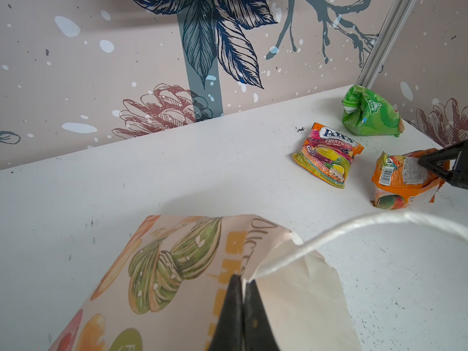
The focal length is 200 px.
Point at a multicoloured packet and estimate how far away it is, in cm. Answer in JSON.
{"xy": [326, 155], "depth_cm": 46.0}
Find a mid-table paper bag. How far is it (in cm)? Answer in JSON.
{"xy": [153, 306], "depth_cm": 11.8}
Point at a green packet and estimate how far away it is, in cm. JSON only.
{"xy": [371, 117], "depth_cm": 50.5}
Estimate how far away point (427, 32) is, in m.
0.56
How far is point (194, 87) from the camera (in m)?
0.54
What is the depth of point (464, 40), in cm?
49.8
